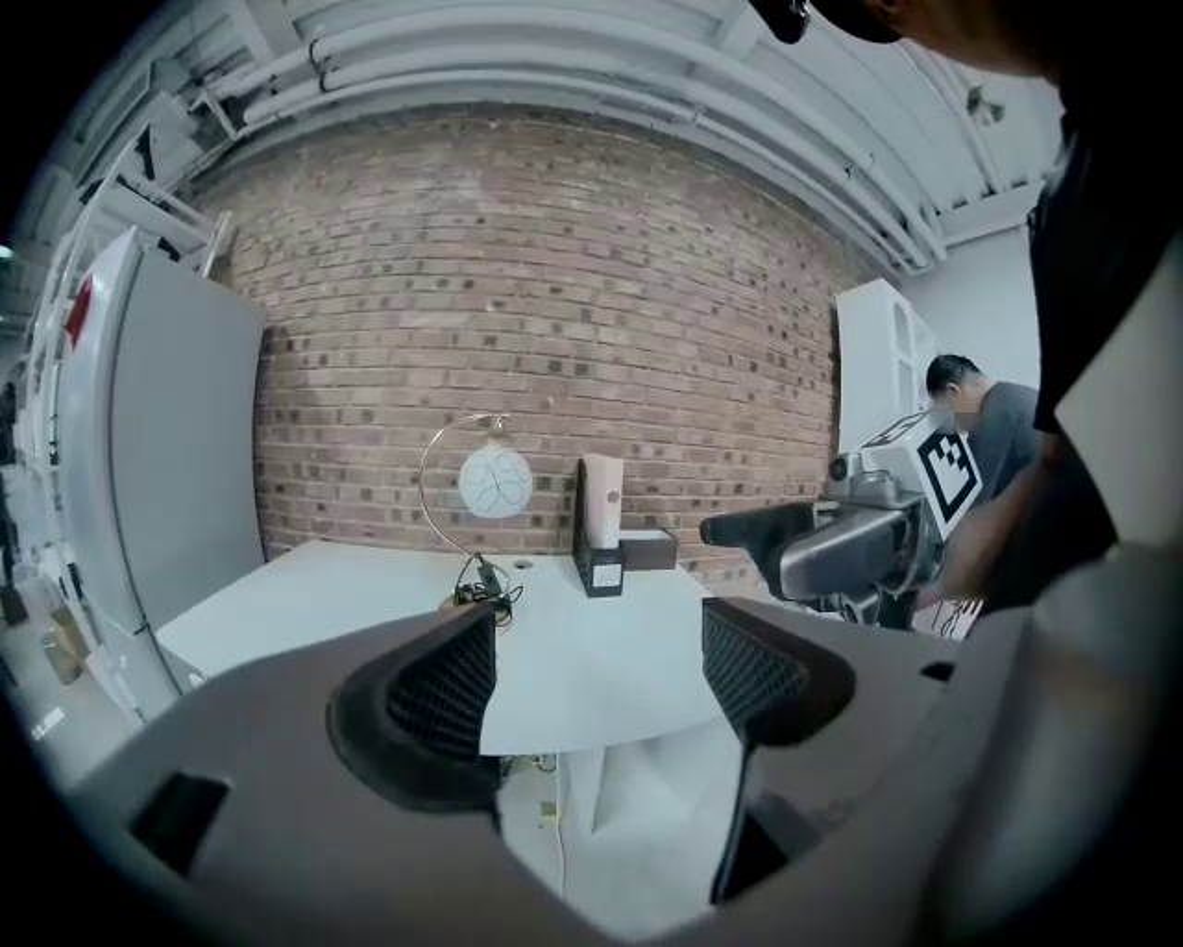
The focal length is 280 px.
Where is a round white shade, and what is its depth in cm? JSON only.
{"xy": [494, 474], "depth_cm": 43.5}
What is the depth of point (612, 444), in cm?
85.3
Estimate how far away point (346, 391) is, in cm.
65.9
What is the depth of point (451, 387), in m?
0.731
